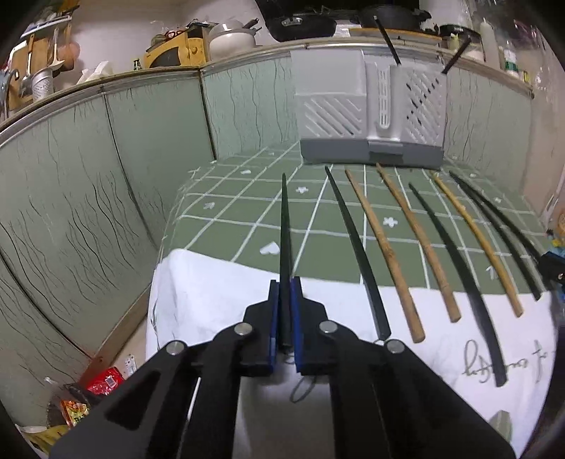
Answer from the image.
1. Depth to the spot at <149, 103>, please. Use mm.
Around 514 millimetres
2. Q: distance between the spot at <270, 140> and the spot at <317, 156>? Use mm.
Around 531 millimetres
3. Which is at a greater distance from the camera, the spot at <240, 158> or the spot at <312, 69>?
The spot at <240, 158>
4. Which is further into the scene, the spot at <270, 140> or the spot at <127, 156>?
The spot at <270, 140>
